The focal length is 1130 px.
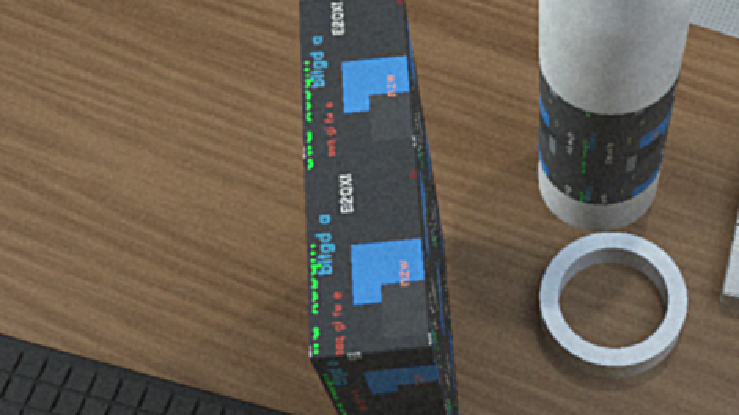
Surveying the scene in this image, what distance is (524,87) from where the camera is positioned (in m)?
0.88

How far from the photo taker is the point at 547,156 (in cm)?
76.9

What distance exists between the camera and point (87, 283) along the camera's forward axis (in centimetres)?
85.0

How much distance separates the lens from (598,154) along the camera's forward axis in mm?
722

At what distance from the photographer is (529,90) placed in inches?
34.65

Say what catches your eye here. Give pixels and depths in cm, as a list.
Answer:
- box (378, 250): 51.5 cm

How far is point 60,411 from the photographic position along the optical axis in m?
0.79
